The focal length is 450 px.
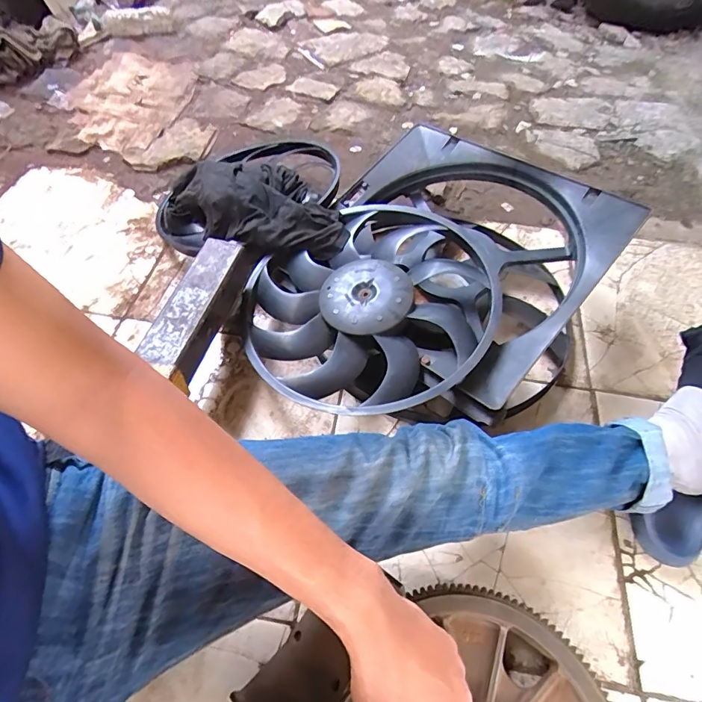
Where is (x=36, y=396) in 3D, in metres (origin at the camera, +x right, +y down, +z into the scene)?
(-0.175, 0.025, 0.249)

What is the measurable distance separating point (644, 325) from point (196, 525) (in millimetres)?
831

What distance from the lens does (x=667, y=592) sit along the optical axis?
0.569 meters

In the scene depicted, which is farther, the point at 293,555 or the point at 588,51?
the point at 588,51

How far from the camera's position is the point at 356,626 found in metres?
0.296

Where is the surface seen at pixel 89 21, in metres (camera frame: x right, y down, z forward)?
(-0.757, -0.957, 1.304)

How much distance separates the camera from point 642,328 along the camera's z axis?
2.637ft

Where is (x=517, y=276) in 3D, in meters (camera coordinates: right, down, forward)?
(0.321, -0.143, 0.865)

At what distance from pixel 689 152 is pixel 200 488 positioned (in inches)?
51.66

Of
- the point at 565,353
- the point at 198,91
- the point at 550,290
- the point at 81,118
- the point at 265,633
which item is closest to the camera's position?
the point at 265,633

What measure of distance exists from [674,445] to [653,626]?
0.223 meters

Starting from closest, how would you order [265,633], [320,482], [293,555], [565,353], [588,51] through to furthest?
[293,555]
[320,482]
[265,633]
[565,353]
[588,51]

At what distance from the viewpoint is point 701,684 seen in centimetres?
51.6

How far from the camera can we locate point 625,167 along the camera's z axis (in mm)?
1112

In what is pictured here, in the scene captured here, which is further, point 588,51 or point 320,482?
point 588,51

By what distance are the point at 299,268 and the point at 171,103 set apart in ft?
2.401

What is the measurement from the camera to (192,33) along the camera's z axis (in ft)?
4.496

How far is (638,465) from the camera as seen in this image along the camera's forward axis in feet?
1.814

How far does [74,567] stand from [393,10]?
1.852 meters

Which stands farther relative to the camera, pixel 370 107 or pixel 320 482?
pixel 370 107

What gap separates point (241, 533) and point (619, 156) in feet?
4.213

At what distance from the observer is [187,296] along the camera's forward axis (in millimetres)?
625

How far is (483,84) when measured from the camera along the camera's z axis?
4.182ft
